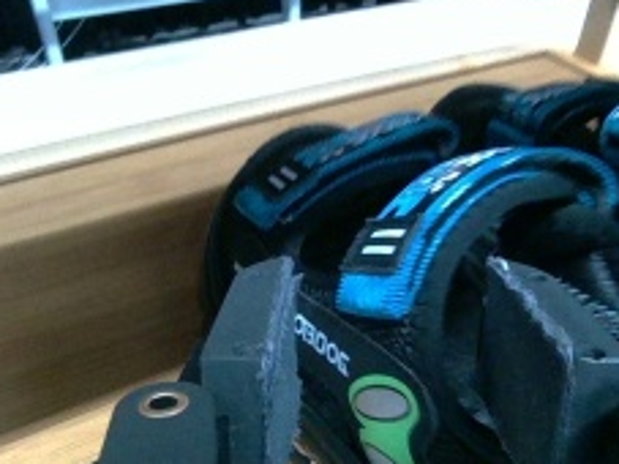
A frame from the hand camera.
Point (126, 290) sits 22.0 cm from the camera.
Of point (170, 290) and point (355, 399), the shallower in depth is point (355, 399).
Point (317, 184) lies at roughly 16.1 cm from the camera.
